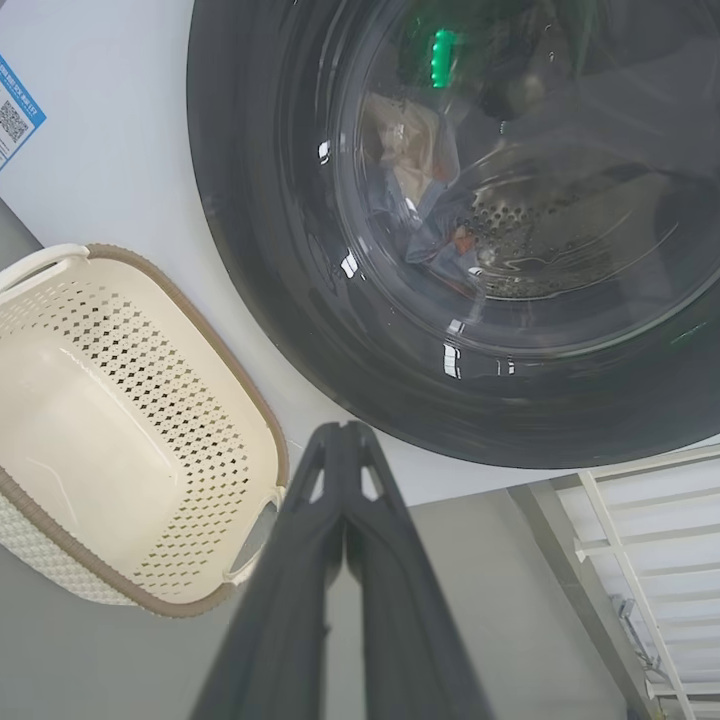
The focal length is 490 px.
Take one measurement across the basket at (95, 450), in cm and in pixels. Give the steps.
Physical size ≈ 23.3 cm
Edge pixels: (2, 544), (213, 332)
Size in pixels = sqrt((213 - 2)^2 + (544 - 332)^2) = 299 px
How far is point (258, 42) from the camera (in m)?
0.30
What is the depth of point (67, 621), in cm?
39.8
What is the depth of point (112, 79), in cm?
36.2
